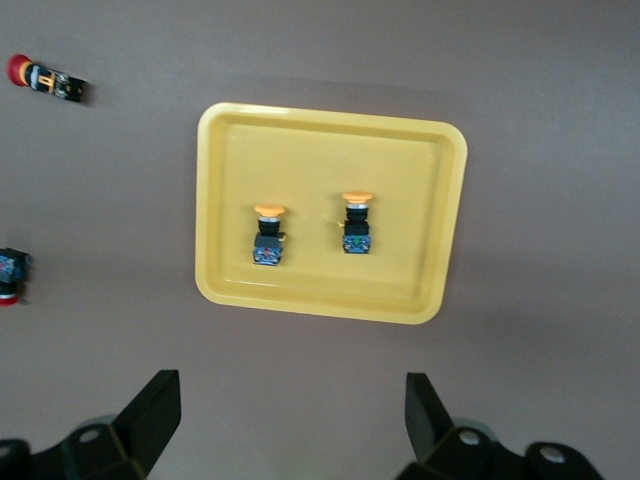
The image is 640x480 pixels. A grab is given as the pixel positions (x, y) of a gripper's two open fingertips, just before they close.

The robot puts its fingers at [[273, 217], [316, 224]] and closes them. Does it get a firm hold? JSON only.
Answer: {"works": false, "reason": "finger_hits_object"}

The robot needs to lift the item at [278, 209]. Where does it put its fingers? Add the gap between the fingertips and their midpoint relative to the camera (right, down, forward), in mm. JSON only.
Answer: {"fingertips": [[250, 231], [292, 236]], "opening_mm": 57, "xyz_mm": [-69, -10, 526]}

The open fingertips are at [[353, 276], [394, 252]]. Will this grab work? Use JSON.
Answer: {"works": false, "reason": "misses"}

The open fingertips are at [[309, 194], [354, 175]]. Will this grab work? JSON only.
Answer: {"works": false, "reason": "misses"}

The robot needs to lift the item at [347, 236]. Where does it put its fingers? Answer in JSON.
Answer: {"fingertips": [[336, 221], [375, 222]]}

